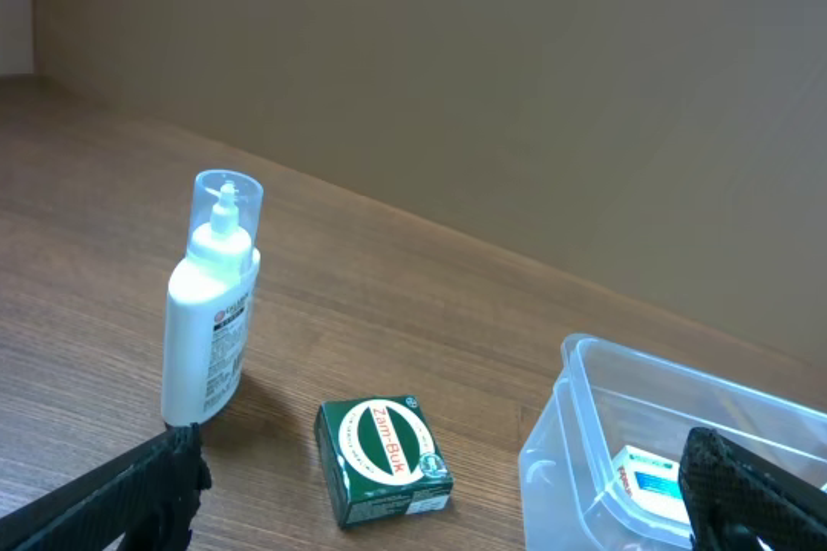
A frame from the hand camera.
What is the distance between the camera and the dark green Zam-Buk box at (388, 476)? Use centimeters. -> 25.9 centimeters
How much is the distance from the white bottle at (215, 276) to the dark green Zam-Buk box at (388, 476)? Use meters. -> 0.133 meters
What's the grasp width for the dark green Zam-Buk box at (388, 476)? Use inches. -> 2.5 inches
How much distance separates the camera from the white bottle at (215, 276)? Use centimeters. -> 23.0 centimeters
